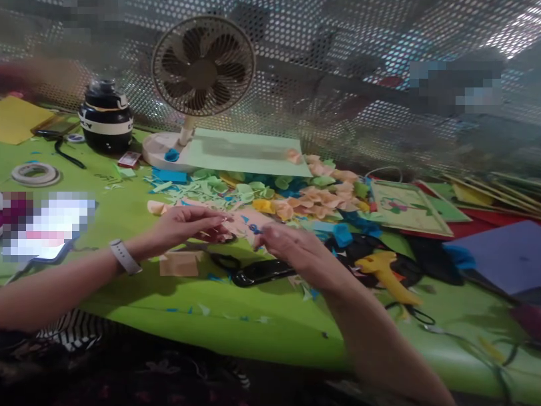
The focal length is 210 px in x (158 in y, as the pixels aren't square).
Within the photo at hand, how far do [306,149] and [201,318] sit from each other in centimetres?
61.1

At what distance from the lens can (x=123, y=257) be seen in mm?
199

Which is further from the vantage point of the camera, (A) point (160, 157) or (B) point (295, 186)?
(B) point (295, 186)

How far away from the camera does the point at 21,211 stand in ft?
0.758

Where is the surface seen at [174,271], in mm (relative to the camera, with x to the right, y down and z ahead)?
(-141, 141, 289)

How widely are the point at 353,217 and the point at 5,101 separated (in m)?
0.954

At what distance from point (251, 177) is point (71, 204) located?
16.01 inches

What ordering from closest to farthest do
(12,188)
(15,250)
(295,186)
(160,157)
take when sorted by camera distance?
(15,250)
(12,188)
(160,157)
(295,186)

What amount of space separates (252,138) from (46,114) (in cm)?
57.9

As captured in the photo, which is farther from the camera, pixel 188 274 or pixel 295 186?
pixel 295 186

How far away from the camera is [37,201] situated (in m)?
0.261

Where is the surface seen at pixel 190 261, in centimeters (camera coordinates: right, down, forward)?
(-12.4, 12.7, 31.6)

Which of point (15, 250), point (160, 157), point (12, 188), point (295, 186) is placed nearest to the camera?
point (15, 250)

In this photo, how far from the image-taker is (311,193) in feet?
1.834

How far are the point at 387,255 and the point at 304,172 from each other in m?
0.275

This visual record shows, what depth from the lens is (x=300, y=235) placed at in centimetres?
26.2

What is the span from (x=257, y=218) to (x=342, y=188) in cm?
25.0

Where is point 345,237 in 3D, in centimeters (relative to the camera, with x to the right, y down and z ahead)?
(13.7, 9.3, 50.7)

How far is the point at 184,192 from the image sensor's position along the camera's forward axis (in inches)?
16.90

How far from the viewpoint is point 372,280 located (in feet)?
1.606

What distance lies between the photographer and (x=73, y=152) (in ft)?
1.178

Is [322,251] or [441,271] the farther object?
[441,271]

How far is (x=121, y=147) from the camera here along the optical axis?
16.30 inches
